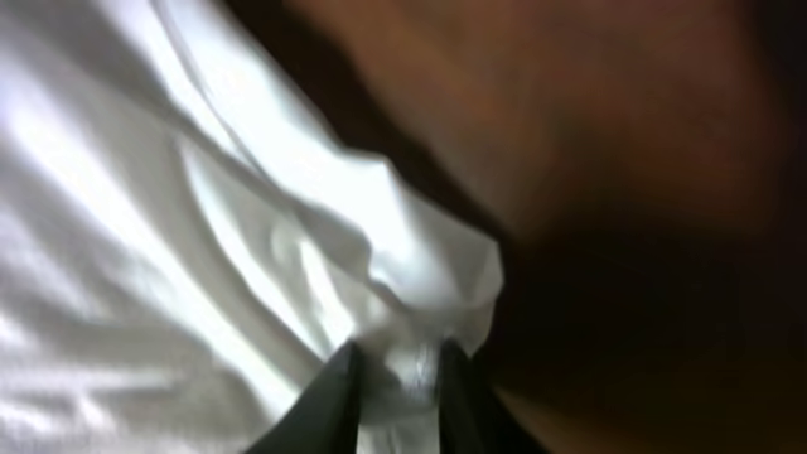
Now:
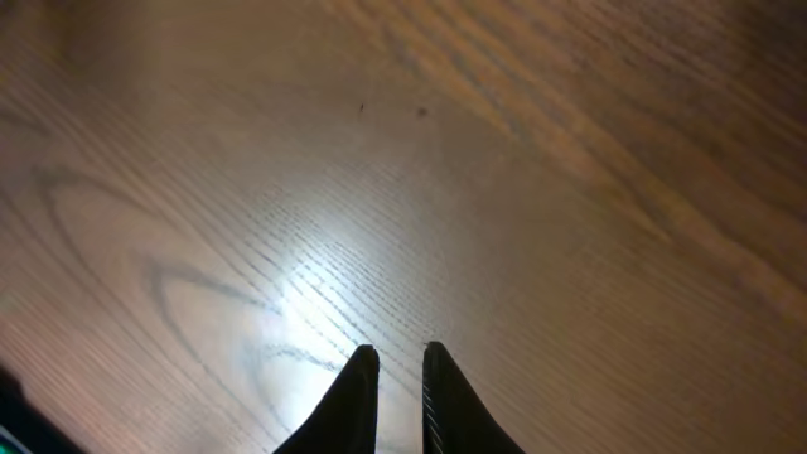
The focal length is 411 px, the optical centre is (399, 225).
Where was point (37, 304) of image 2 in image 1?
out of view
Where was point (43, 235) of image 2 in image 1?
out of view
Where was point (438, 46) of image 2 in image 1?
out of view
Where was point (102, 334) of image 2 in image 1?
out of view
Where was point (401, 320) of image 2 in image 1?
out of view
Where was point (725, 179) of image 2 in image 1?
out of view
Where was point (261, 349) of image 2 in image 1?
out of view
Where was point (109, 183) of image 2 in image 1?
out of view
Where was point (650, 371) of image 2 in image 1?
out of view
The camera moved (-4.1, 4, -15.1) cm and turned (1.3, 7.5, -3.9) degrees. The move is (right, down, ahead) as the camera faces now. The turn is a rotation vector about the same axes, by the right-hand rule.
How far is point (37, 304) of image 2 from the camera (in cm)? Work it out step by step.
Same point in image 1: out of view, so can't triangulate
Depth ≈ 31.8 cm
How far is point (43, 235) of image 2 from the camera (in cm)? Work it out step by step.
Same point in image 1: out of view, so can't triangulate
Depth ≈ 31.1 cm
